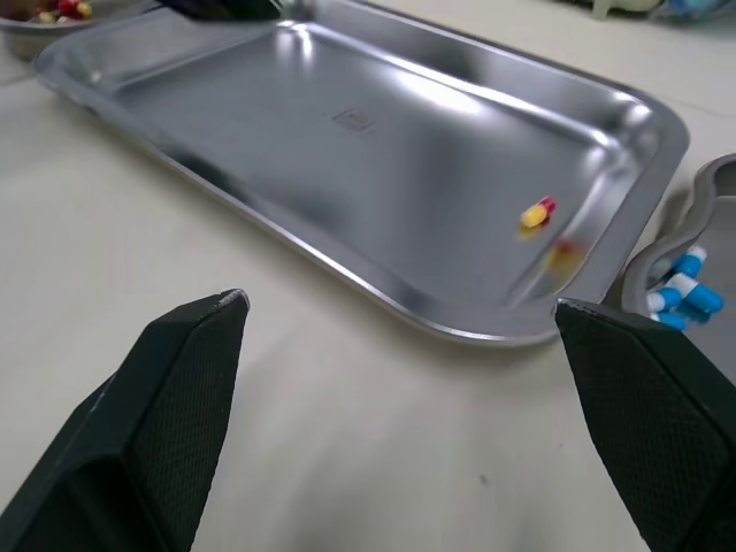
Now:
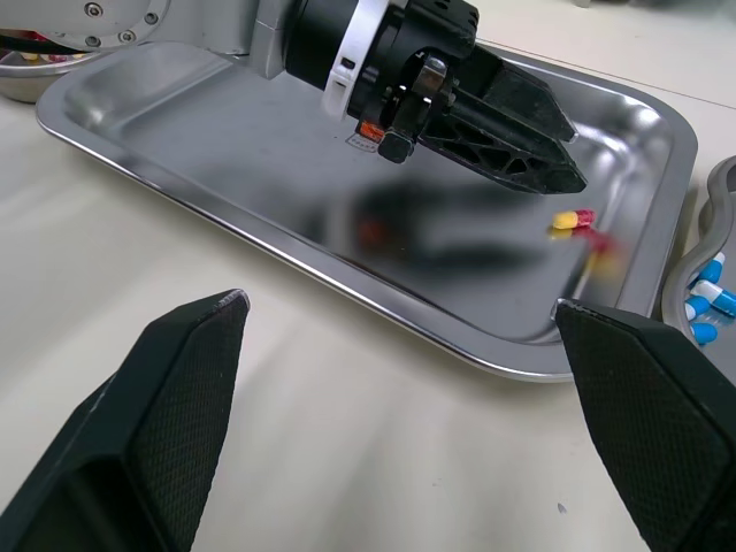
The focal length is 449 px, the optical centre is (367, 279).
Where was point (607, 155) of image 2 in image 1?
[597, 152]
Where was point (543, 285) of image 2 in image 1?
[508, 266]
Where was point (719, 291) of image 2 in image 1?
[694, 285]
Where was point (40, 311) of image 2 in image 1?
[1, 242]
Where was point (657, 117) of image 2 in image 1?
[648, 112]
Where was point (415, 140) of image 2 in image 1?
moved
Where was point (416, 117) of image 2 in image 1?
moved
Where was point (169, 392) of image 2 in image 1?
on the gripper
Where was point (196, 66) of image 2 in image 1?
[201, 41]
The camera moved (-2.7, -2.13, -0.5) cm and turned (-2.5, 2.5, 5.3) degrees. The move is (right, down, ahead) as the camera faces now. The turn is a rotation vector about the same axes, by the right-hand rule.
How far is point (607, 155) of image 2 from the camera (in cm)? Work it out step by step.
Match in image 1: (597, 152)
Lens distortion: small
With the camera's turn undone = (597, 152) rotated by (2.5, -2.5, -5.3) degrees = (562, 114)
Disparity in x = 562 - 607 = -45 px
Pixels from centre = 562 - 367 = 195 px
Depth = (focal length * move right - pixels from centre * move ahead) / disparity = (449 * (-2.7) - 195 * (-0.5)) / (-45) = (-1212.3 - (-97.5)) / (-45) = -1114.8 / (-45) = 24.8 cm
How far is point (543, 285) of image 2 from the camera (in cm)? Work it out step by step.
Match in image 1: (508, 266)
Lens distortion: small
With the camera's turn undone = (508, 266) rotated by (2.5, -2.5, -5.3) degrees = (484, 235)
Disparity in x = 484 - 543 = -59 px
Pixels from centre = 484 - 367 = 117 px
Depth = (focal length * move right - pixels from centre * move ahead) / disparity = (449 * (-2.7) - 117 * (-0.5)) / (-59) = (-1212.3 - (-58.5)) / (-59) = -1153.8 / (-59) = 19.6 cm
